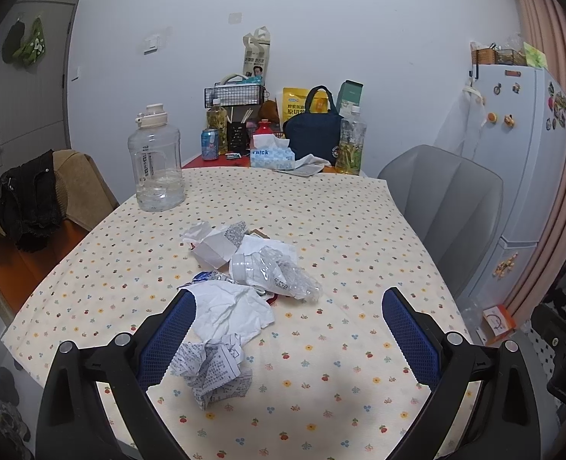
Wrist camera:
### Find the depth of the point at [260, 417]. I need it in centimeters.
15.6 centimetres.

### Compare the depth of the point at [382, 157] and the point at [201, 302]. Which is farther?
The point at [382, 157].

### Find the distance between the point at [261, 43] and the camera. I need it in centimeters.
80.2 centimetres.

